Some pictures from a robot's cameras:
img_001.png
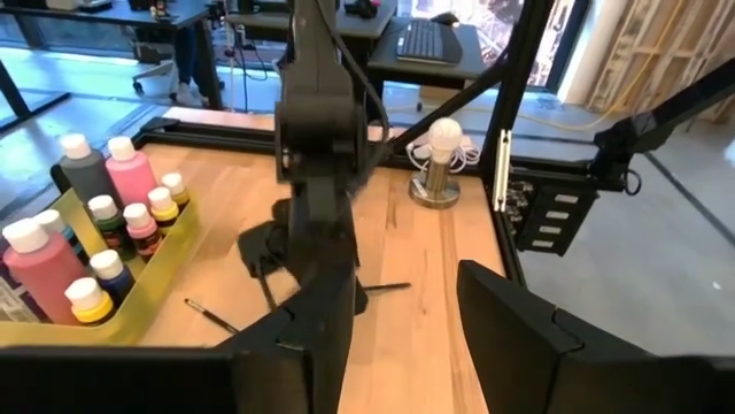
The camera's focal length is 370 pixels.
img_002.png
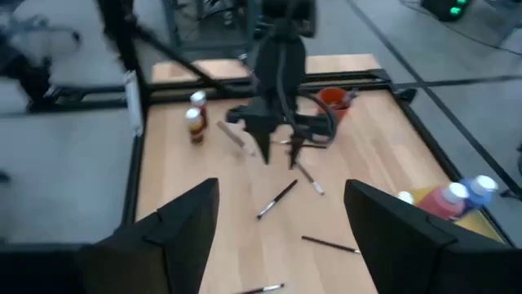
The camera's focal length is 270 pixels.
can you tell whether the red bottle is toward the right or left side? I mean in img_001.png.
left
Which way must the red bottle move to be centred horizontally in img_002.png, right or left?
left
